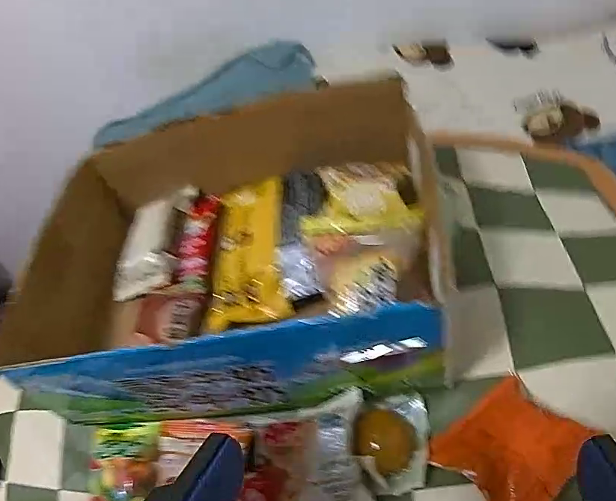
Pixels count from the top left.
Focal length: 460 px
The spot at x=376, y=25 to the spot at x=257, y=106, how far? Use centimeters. 80.2cm
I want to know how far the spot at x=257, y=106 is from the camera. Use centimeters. 42.1cm
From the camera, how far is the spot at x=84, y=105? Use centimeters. 128.3cm
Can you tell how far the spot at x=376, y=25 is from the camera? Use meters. 1.064m
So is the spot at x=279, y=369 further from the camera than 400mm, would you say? no
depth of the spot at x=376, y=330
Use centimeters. 24.1cm
